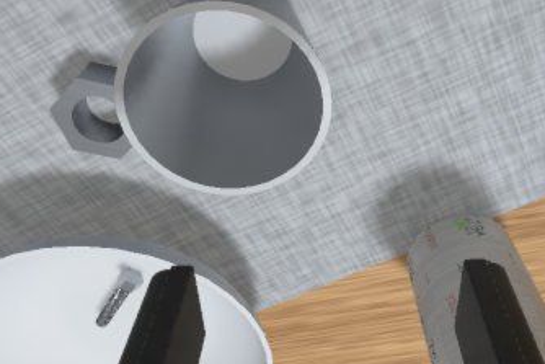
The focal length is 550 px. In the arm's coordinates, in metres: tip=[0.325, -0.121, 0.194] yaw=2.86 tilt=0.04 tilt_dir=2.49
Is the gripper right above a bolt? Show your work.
Bolt: at (119, 296)
Where the gripper would land: (313, 70)
Gap right in the picture: about -0.118 m
Gap up in the picture: about -0.131 m
Picture right, in the arm's axes = (cos(yaw), sin(yaw)) = (cos(2.86), sin(2.86)) = (-0.961, 0.278)
Picture up, in the arm's axes = (-sin(yaw), cos(yaw)) = (-0.278, -0.961)
Move = gap right * picture right + gap up * picture up = -0.118 * (-0.961, 0.278) + (-0.131) * (-0.278, -0.961) = (0.150, 0.093) m
Goal = tip + move = (0.325, -0.121) + (0.150, 0.093) = (0.475, -0.028) m
Distance to move = sqrt(0.150^2 + 0.093^2) = 0.176 m
Lined up (within 0.02 m)? 0.176 >= 0.02, so no
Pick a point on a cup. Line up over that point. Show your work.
Cup: at (224, 90)
Where the gripper would land: (313, 70)
Gap right in the picture: about -0.042 m
Gap up in the picture: about -0.002 m
Picture right, in the arm's axes = (cos(yaw), sin(yaw)) = (cos(2.86), sin(2.86)) = (-0.961, 0.278)
Picture up, in the arm's axes = (-sin(yaw), cos(yaw)) = (-0.278, -0.961)
Move = gap right * picture right + gap up * picture up = -0.042 * (-0.961, 0.278) + (-0.002) * (-0.278, -0.961) = (0.041, -0.010) m
Goal = tip + move = (0.325, -0.121) + (0.041, -0.010) = (0.366, -0.131) m
Distance to move = sqrt(0.041^2 + (-0.010)^2) = 0.042 m
Lined up before the move (within 0.02 m)? 0.042 >= 0.02, so no
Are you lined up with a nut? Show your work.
Nut: at (82, 118)
Where the gripper would land: (313, 70)
Gap right in the picture: about -0.113 m
Gap up in the picture: about -0.016 m
Picture right, in the arm's axes = (cos(yaw), sin(yaw)) = (cos(2.86), sin(2.86)) = (-0.961, 0.278)
Picture up, in the arm's axes = (-sin(yaw), cos(yaw)) = (-0.278, -0.961)
Move = gap right * picture right + gap up * picture up = -0.113 * (-0.961, 0.278) + (-0.016) * (-0.278, -0.961) = (0.113, -0.016) m
Goal = tip + move = (0.325, -0.121) + (0.113, -0.016) = (0.438, -0.137) m
Distance to move = sqrt(0.113^2 + (-0.016)^2) = 0.114 m
Lined up (within 0.02 m)? 0.114 >= 0.02, so no
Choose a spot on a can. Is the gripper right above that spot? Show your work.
Can: at (437, 309)
Where the gripper would land: (313, 70)
Gap right in the picture: about 0.059 m
Gap up in the picture: about -0.107 m
Picture right, in the arm's axes = (cos(yaw), sin(yaw)) = (cos(2.86), sin(2.86)) = (-0.961, 0.278)
Picture up, in the arm's axes = (-sin(yaw), cos(yaw)) = (-0.278, -0.961)
Move = gap right * picture right + gap up * picture up = 0.059 * (-0.961, 0.278) + (-0.107) * (-0.278, -0.961) = (-0.027, 0.119) m
Goal = tip + move = (0.325, -0.121) + (-0.027, 0.119) = (0.298, -0.002) m
Distance to move = sqrt((-0.027)^2 + 0.119^2) = 0.122 m
Lined up (within 0.02 m)? 0.122 >= 0.02, so no
